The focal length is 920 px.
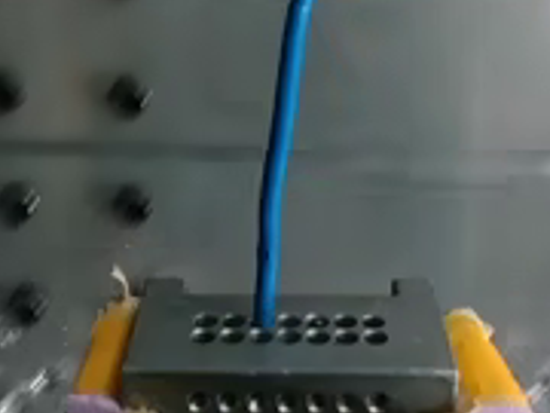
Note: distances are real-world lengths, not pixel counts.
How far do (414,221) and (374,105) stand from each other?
0.034 metres

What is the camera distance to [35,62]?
224 mm

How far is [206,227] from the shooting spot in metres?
0.241

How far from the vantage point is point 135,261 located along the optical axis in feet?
0.802

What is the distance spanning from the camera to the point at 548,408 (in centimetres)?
26.4

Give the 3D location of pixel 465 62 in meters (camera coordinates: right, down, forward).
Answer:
(0.047, -0.035, 0.226)

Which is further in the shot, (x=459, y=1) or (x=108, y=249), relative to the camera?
(x=108, y=249)

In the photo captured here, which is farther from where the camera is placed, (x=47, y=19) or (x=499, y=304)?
(x=499, y=304)

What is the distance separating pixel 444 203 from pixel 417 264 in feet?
0.061

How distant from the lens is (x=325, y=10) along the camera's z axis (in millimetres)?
221

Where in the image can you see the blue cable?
(285, 114)

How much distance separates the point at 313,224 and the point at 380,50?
0.049 m

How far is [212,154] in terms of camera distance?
0.234 m

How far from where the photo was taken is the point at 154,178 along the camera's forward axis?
236 mm

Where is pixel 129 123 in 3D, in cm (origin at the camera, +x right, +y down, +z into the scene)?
(-3.6, -2.1, 23.1)

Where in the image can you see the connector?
[291, 338]

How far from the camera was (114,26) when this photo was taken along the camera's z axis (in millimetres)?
221

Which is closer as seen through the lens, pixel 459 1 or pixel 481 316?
pixel 459 1

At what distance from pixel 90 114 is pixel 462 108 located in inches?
3.68
